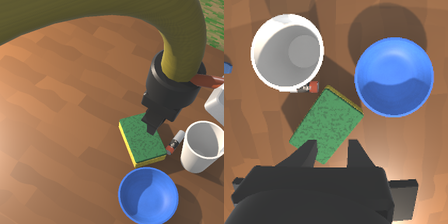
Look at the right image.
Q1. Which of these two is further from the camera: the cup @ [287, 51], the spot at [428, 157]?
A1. the spot at [428, 157]

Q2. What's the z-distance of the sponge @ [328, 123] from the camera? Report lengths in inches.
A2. 9.5 inches

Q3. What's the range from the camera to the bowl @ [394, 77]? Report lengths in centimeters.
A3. 24.1 centimeters

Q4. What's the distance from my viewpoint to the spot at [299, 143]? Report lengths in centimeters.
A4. 25.1 centimeters

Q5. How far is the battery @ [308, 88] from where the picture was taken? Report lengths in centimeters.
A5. 24.1 centimeters

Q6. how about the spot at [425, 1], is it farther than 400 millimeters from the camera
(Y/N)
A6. N

